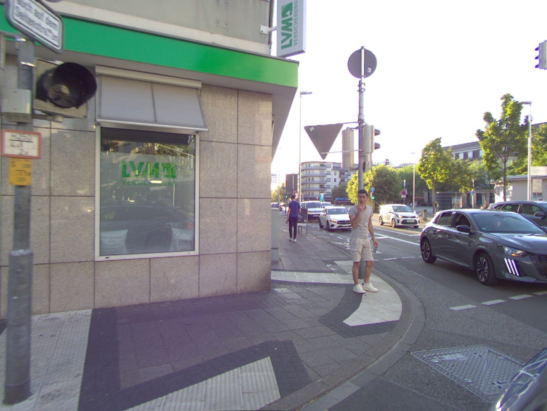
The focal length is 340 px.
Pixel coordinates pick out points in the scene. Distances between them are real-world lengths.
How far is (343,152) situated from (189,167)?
3.58 m

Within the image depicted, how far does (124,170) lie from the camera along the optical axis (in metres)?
4.82

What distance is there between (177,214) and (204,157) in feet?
3.13

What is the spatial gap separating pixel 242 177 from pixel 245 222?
722mm

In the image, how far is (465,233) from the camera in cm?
772

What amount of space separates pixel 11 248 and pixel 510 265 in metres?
7.95

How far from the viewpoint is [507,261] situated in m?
6.44

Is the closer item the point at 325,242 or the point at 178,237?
the point at 178,237

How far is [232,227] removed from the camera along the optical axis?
5522 millimetres

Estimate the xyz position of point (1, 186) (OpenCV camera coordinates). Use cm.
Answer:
(-346, -23, 413)

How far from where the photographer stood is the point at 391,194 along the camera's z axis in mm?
53081

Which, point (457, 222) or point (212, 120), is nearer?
point (212, 120)

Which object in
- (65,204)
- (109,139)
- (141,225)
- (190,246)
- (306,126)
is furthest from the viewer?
(109,139)

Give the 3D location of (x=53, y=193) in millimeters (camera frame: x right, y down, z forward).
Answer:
(-2933, -154, 4380)

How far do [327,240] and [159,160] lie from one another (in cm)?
1060

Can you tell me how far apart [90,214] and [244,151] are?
2490 mm

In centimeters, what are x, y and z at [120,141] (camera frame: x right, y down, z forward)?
(-461, -183, 996)

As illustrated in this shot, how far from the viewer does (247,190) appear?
18.5 feet

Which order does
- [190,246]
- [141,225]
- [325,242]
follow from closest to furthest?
1. [141,225]
2. [190,246]
3. [325,242]

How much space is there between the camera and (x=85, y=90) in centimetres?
272

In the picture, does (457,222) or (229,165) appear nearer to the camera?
(229,165)

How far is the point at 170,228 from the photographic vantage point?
5110 millimetres

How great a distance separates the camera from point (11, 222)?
13.7ft
